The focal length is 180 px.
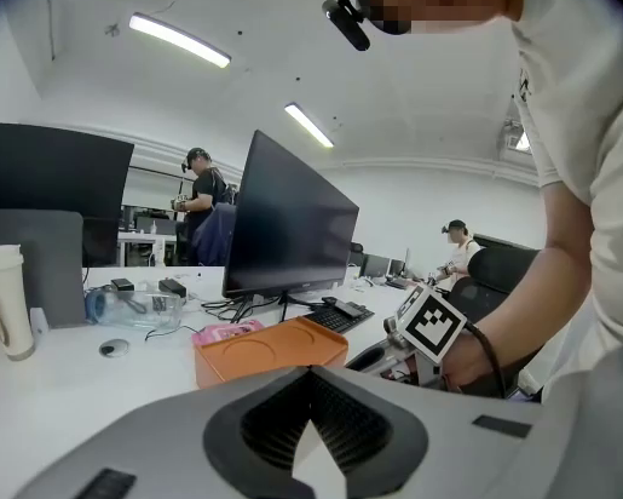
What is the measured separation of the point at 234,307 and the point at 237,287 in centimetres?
22.3

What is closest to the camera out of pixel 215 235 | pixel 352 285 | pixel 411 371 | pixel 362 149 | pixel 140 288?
pixel 411 371

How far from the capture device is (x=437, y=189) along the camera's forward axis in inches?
117.79

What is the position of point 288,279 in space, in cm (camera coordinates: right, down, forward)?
(-7.0, 9.0, 54.8)

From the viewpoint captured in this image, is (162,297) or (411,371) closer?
(411,371)

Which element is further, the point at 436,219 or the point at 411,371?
the point at 436,219

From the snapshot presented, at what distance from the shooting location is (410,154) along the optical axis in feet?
10.473

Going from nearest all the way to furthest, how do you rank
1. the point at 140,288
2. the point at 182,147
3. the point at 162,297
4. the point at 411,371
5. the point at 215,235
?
the point at 411,371 < the point at 162,297 < the point at 140,288 < the point at 215,235 < the point at 182,147

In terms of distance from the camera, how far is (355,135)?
3.532 m

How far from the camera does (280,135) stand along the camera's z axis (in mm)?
3802

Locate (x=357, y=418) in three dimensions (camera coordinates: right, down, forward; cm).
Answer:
(2.1, 7.3, 5.9)

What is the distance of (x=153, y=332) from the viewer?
1.057ft

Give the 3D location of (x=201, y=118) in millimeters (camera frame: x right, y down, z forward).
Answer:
(-1889, -2362, 2627)

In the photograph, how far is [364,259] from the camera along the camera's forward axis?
1.545 m

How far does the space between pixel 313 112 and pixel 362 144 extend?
1298mm

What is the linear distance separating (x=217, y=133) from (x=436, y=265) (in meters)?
4.623

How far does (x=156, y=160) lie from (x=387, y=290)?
3.799m

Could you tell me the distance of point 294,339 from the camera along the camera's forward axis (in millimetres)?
329

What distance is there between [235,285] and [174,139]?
136.12 inches

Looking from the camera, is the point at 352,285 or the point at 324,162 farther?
the point at 324,162

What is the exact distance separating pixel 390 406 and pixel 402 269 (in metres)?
3.177

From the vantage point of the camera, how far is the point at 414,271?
3.112 meters

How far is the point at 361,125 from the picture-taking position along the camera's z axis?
3.203 m
